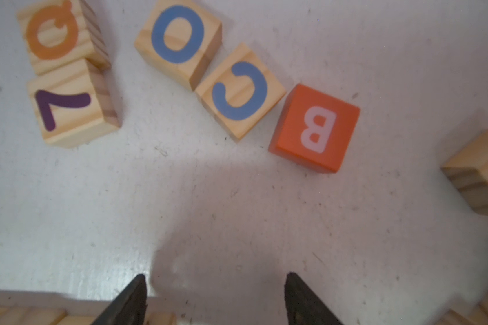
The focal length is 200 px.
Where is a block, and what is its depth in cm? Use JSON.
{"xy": [240, 92], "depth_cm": 8.9}
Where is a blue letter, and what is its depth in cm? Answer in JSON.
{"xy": [178, 11], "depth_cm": 9.0}
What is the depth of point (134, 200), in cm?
10.4
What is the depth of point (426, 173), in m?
0.101
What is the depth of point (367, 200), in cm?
10.2
